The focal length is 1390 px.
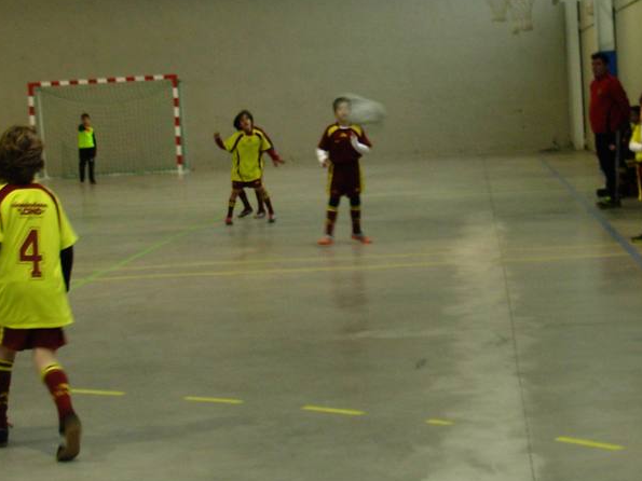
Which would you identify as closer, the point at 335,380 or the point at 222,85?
the point at 335,380

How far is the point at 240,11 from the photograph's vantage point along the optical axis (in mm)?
35164

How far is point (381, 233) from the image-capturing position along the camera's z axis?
17196 mm

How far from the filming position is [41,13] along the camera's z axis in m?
35.7

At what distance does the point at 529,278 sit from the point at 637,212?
5659 millimetres

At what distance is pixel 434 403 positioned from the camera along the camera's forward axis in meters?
7.67

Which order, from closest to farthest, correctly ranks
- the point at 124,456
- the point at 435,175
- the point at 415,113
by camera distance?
the point at 124,456 → the point at 435,175 → the point at 415,113

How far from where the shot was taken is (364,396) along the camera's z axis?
798 centimetres

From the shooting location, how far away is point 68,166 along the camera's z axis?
117 ft

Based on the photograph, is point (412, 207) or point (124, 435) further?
point (412, 207)

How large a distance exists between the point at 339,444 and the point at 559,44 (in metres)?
29.1

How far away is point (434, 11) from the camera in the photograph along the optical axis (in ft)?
114

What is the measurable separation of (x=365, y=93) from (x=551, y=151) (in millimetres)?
4873

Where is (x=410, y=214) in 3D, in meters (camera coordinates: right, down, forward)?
(1.26, -0.37, 19.61)

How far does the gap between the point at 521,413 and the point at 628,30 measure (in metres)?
17.8

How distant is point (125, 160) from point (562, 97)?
1120 cm

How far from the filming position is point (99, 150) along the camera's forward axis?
3585 centimetres

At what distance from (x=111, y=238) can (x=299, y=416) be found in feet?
37.1

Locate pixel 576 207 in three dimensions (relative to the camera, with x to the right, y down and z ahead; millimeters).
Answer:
(3485, -447, 18839)

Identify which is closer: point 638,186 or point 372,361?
point 372,361

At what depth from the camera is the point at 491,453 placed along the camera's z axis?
6.54 metres

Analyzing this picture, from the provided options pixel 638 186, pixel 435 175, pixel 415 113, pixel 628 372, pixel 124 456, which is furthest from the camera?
pixel 415 113

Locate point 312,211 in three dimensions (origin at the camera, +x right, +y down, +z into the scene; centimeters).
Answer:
(-13, -42, 2055)
